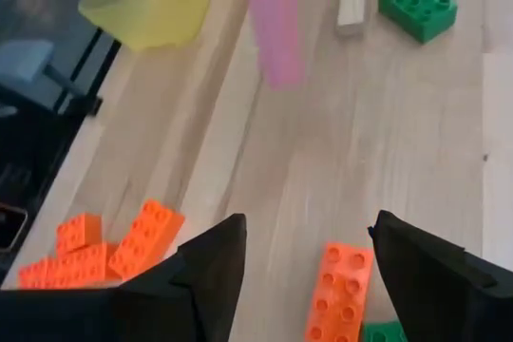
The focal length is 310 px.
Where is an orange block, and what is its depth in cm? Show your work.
Location: (340, 291)
Edge pixels: (313, 290), (365, 299)
Apparent size = sqrt((365 - 313)^2 + (299 - 290)^2) = 53 px
True size ≈ 3.2 cm
Depth = focal length * true size / apparent size = 310 * 3.2 / 53 = 18.7 cm
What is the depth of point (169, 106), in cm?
33.2
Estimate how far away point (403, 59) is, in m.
0.262
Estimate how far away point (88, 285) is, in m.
0.256
